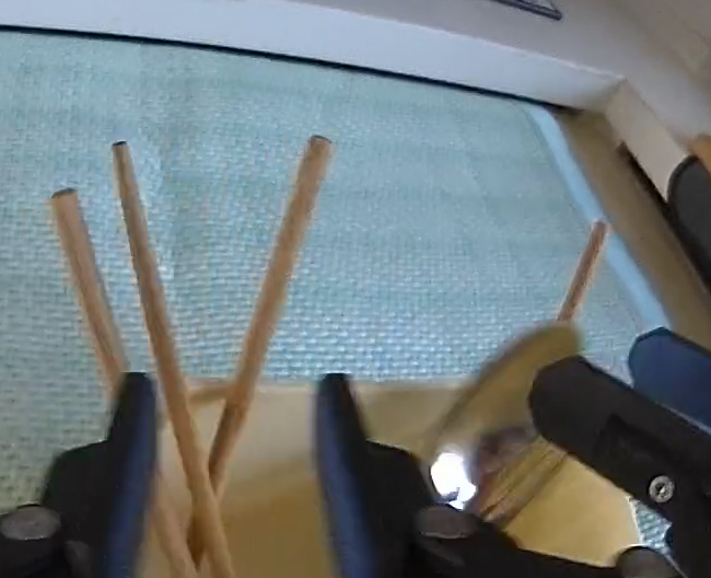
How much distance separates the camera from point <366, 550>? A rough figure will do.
approximately 85 mm
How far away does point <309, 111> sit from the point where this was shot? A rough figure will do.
approximately 477 mm
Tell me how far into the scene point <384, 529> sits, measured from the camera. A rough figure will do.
approximately 88 mm
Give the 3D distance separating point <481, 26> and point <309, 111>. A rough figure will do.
approximately 203 mm
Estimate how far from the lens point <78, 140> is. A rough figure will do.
approximately 377 mm
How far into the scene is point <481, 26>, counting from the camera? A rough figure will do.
approximately 567 mm
